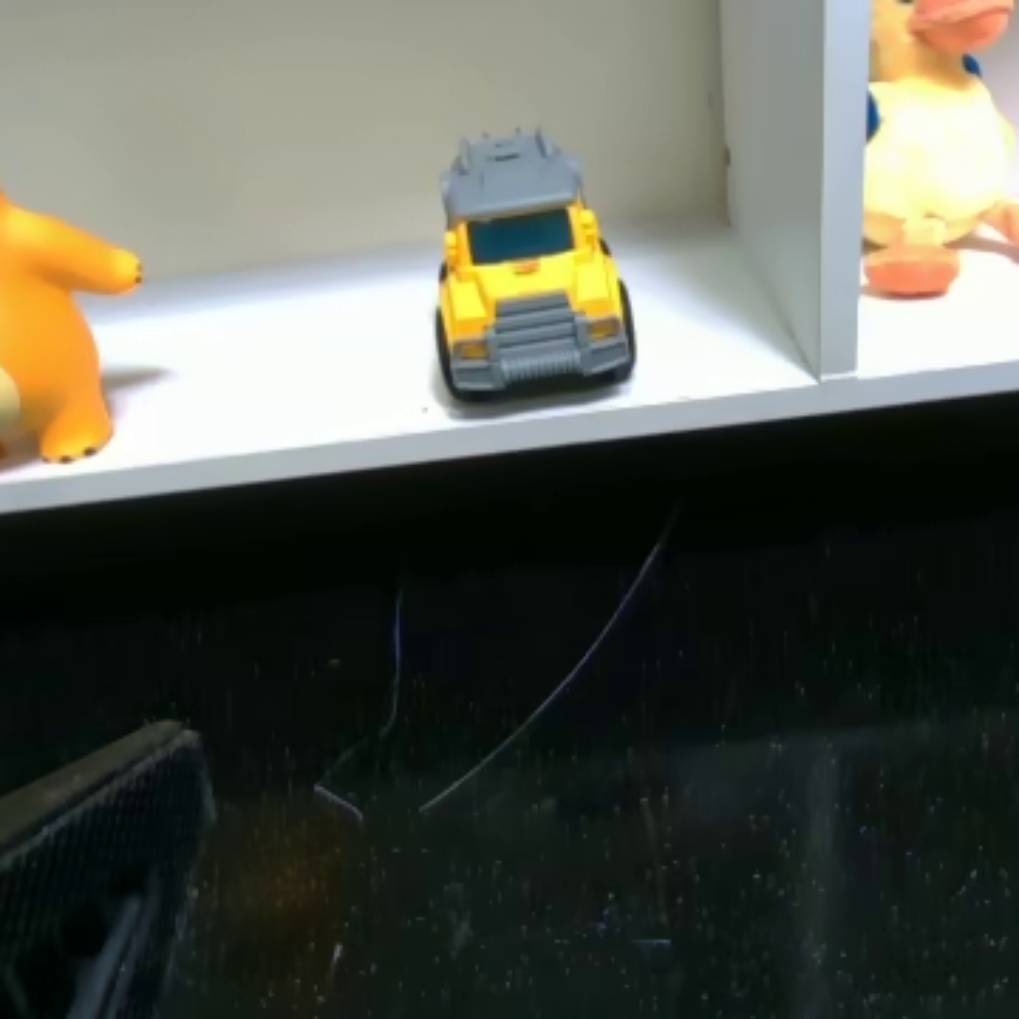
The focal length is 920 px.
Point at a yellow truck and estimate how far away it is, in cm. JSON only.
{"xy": [536, 312], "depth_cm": 27.8}
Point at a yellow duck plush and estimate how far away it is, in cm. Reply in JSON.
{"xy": [943, 140], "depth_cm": 32.5}
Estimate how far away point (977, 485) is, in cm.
41.2
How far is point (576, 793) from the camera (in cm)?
29.3
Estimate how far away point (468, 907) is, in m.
0.262
